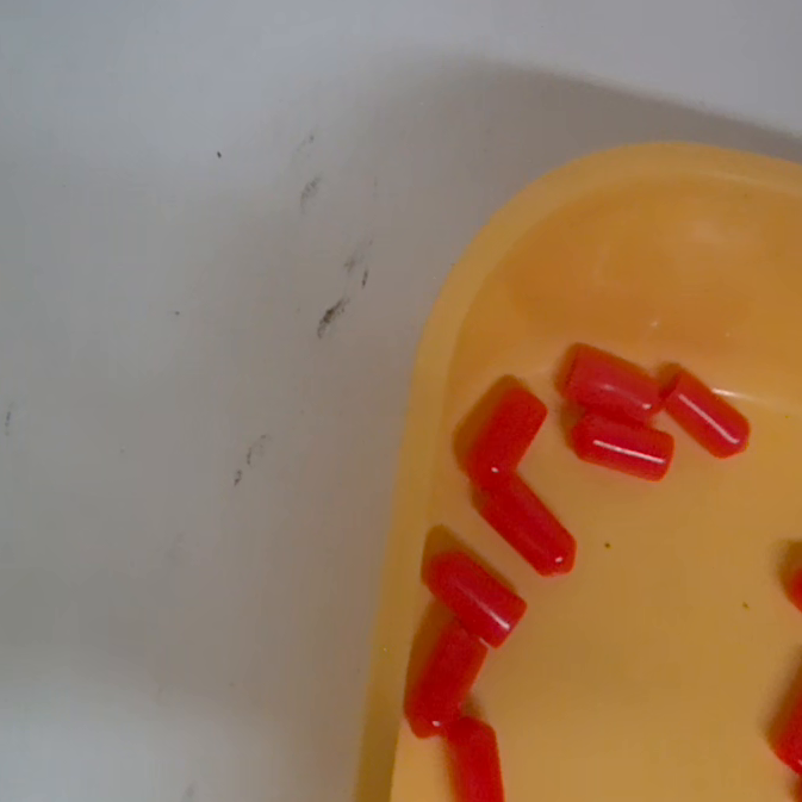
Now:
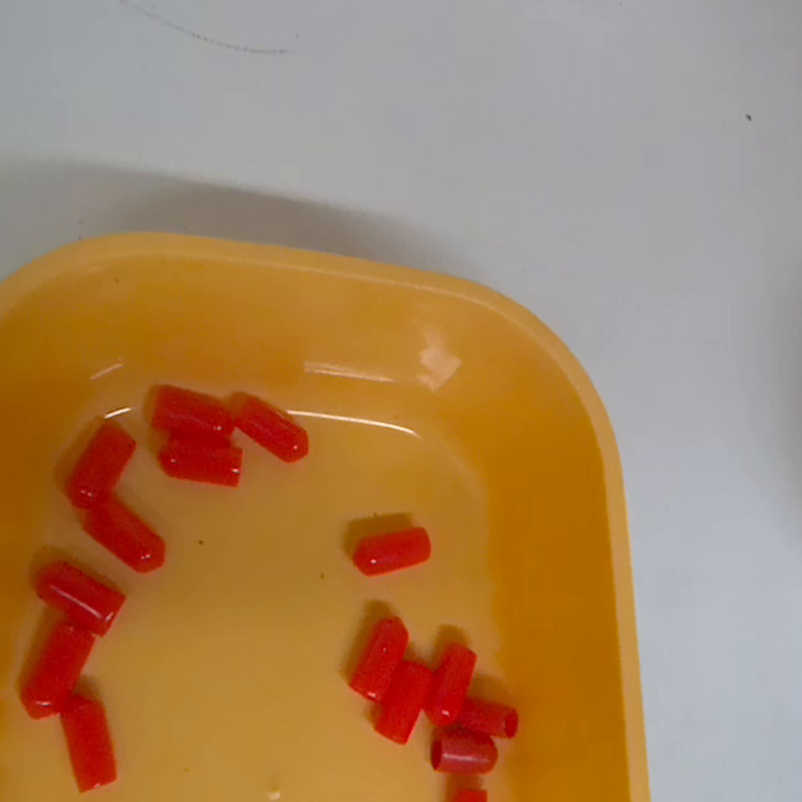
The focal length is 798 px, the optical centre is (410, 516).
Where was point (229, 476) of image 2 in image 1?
[650, 467]
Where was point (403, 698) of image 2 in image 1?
out of view
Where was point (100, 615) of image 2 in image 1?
[499, 621]
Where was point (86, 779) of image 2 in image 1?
out of view
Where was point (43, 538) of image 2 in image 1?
[438, 517]
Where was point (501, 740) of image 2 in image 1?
out of view
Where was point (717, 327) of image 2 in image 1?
out of view
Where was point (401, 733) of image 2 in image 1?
out of view
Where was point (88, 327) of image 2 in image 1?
[558, 265]
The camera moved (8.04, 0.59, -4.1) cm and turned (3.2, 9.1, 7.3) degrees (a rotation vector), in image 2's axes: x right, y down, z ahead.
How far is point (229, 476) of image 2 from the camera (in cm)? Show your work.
Match in image 1: (650, 467)
Lens distortion: small
Without the rotation = (650, 467) rotated by (-3.2, -9.1, -7.3) degrees = (512, 491)
Shift in x = 512 - 229 = 283 px
Pixels from centre = 512 - 410 = 102 px
Depth = (focal length * move right - pixels from centre * move ahead) / shift = (798 * 8.04 - 102 * (-4.1)) / 283 = (6415.92 - (-418.2)) / 283 = 6834.12 / 283 = 24.1 cm
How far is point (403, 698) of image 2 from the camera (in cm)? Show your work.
Match in image 1: out of view, so can't triangulate
Depth ~ 23.7 cm
